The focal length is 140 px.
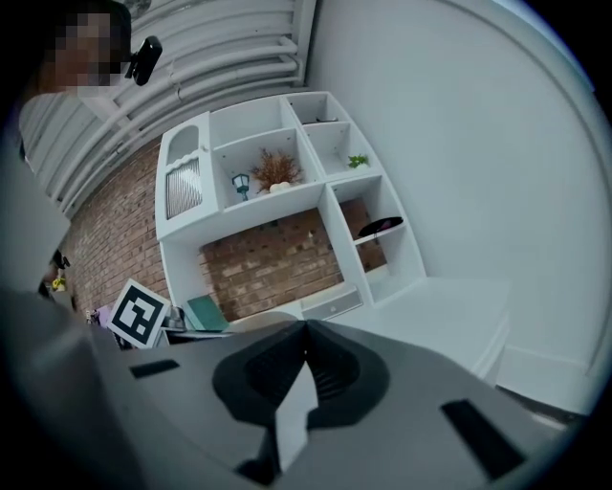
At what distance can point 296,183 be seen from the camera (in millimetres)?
664

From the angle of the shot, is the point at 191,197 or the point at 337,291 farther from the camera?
the point at 337,291

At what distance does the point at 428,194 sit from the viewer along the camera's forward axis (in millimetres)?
452

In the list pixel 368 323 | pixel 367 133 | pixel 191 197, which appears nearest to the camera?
pixel 368 323

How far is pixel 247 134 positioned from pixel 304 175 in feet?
1.652

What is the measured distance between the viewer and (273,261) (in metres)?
0.764

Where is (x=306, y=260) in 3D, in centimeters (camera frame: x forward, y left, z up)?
(78.5, 0.1, -8.8)

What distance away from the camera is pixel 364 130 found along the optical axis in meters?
0.605

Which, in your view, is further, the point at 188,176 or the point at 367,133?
the point at 367,133

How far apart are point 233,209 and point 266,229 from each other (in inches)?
12.27

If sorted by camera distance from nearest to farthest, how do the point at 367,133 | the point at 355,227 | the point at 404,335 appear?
the point at 404,335, the point at 367,133, the point at 355,227

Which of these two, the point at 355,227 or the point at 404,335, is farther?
the point at 355,227

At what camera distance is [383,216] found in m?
0.642

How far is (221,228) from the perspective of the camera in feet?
1.899

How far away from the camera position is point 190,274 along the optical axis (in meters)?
0.553

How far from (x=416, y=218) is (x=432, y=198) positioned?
11.5cm

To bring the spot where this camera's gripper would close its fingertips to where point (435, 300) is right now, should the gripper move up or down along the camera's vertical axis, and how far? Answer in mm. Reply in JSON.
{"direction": "down", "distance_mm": 115}

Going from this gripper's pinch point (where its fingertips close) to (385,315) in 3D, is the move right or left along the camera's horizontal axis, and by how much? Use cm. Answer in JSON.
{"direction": "right", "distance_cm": 25.8}

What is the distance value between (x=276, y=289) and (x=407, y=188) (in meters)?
0.800

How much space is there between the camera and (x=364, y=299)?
0.514 metres

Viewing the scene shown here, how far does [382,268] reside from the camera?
721mm

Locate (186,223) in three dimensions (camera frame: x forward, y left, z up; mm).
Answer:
(433, 434, 78)

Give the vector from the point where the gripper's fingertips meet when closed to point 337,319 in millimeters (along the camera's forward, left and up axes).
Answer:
(403, -123, -231)

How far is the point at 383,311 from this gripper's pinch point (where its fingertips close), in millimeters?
450

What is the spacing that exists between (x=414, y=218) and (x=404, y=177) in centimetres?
18.5

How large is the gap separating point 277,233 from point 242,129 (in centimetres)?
67.7

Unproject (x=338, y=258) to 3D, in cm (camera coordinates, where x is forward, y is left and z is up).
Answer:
(68.5, -15.2, -6.8)
